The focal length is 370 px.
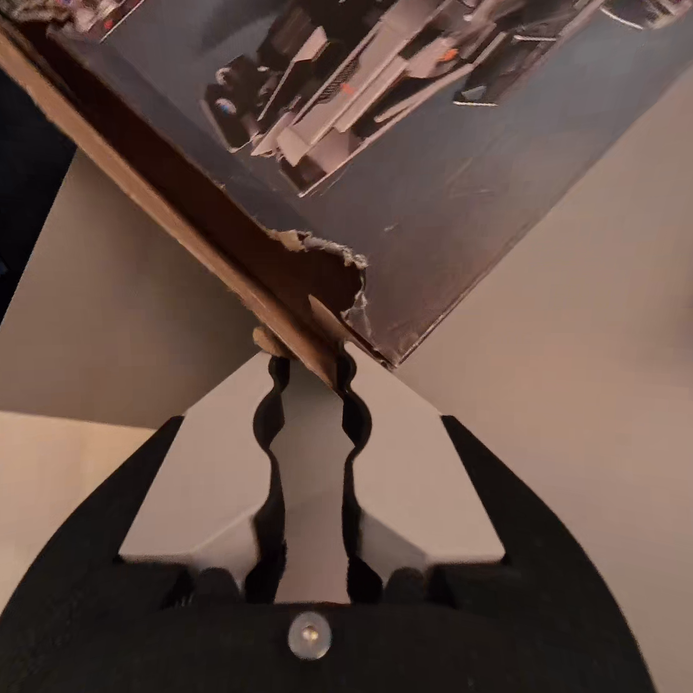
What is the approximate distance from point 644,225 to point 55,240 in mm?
334

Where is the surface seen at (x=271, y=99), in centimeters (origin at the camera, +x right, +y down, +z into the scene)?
(-3.1, -9.7, 15.5)

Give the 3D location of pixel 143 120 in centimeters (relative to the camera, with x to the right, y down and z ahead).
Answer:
(-8.3, -9.0, 15.2)

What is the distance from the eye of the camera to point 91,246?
213 millimetres

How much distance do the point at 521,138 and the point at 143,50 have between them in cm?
15.7

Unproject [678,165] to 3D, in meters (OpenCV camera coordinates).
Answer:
(0.178, -0.096, 0.230)

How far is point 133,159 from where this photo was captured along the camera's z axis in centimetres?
15.4

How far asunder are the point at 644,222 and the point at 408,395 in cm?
20.2

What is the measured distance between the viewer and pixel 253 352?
0.202 metres

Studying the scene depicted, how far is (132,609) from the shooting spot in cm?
4.9

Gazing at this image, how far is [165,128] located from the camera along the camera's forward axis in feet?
0.501

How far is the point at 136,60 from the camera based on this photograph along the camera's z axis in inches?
6.30

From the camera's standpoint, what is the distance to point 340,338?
13.8 cm

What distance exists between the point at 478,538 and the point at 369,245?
10.5 cm

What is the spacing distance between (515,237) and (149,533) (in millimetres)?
145

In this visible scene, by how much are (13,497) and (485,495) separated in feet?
0.792

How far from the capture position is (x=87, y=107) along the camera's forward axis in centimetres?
16.1

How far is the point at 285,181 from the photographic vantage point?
147 mm
